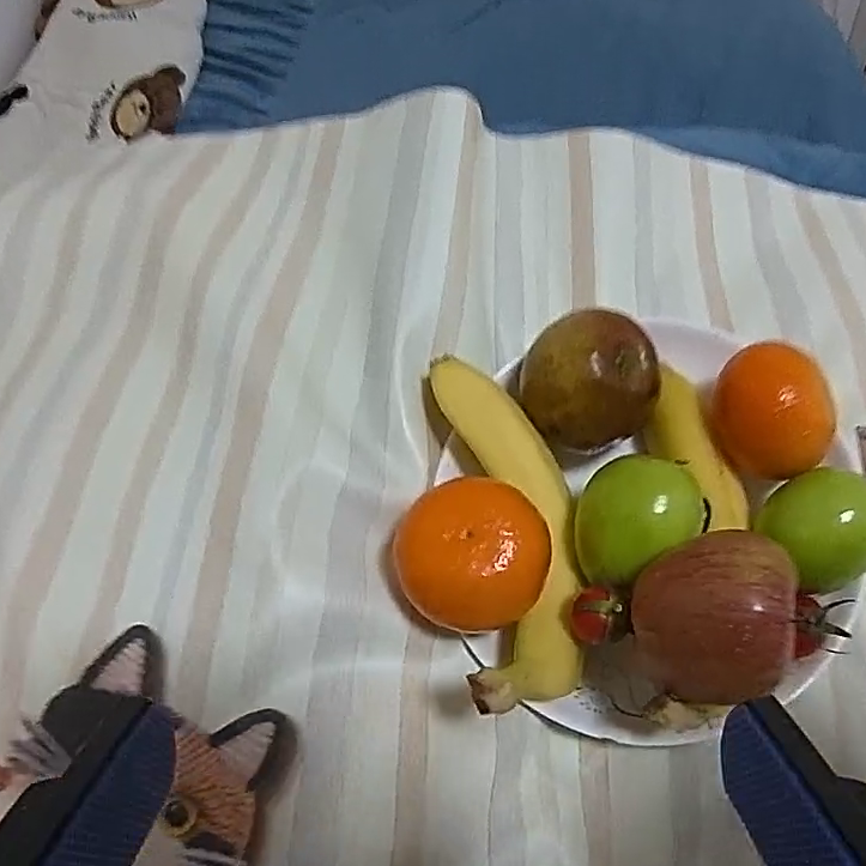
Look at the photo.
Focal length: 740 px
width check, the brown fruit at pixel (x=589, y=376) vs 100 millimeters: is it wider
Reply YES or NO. NO.
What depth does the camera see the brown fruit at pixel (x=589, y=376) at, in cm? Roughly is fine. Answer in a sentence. The brown fruit at pixel (x=589, y=376) lies at roughly 31 centimeters from the camera.
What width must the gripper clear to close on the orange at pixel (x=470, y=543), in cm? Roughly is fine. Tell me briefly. The orange at pixel (x=470, y=543) measures 6 centimeters across.
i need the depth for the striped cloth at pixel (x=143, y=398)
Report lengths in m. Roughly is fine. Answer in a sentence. Relative to the camera, the striped cloth at pixel (x=143, y=398) sits at a depth of 0.33 meters.
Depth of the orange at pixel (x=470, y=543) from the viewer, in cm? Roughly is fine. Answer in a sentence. The orange at pixel (x=470, y=543) lies at roughly 28 centimeters from the camera.
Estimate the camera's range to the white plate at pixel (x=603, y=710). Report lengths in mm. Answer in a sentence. From the viewpoint of this photo, the white plate at pixel (x=603, y=710) is 294 millimeters away.
